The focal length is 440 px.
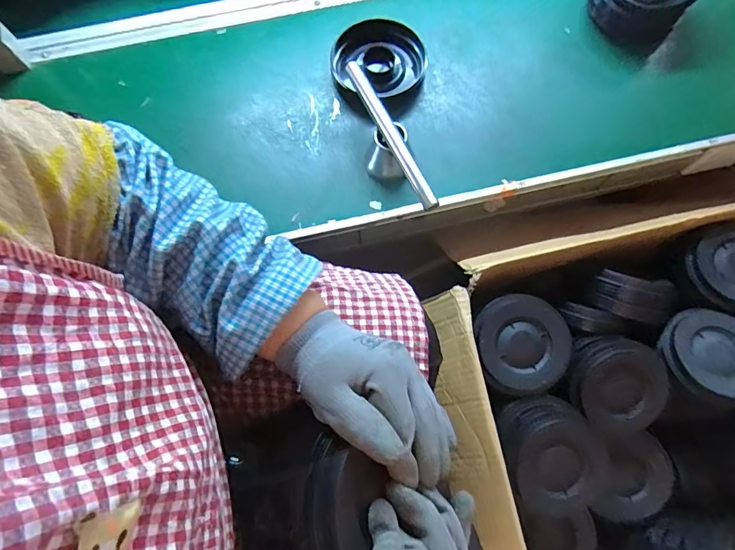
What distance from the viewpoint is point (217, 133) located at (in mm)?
564

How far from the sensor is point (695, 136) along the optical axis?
0.56m

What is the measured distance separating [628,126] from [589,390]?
34.1 centimetres

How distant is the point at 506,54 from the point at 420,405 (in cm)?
51.5

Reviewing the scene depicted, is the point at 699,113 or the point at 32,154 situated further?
the point at 699,113

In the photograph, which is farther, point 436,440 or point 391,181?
point 391,181

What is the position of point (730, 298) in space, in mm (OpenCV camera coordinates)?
(468, 31, 562)

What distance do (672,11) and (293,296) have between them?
63.0 centimetres

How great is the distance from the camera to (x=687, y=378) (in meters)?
0.55

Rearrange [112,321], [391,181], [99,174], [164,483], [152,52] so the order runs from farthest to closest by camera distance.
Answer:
1. [152,52]
2. [391,181]
3. [99,174]
4. [112,321]
5. [164,483]

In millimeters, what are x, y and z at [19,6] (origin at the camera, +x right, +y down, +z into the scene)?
(-518, -399, 648)

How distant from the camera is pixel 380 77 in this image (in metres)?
0.57

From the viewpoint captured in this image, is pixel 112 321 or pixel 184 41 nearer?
pixel 112 321

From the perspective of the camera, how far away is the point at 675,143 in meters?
0.55

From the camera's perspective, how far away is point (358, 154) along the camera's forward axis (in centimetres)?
55.3

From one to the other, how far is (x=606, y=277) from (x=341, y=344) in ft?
1.39

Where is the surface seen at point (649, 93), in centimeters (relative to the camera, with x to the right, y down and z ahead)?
(37.8, -24.4, 58.5)

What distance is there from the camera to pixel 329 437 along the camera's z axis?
0.29 metres

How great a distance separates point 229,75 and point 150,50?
4.68 inches

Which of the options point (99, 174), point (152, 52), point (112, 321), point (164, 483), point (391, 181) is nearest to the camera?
point (164, 483)

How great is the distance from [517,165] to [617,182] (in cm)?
25.2

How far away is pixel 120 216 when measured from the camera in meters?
0.29

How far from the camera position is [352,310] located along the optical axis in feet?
1.30
